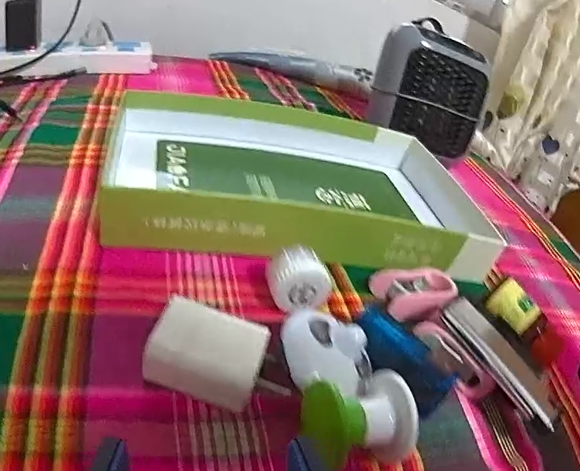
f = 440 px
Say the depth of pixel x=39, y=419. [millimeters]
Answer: 122
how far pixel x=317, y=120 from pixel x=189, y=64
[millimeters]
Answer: 271
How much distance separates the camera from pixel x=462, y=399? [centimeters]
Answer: 19.0
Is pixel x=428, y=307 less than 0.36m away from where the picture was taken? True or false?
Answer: True.
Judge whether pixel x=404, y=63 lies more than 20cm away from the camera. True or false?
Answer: True.
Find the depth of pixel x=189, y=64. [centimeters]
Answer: 53.2
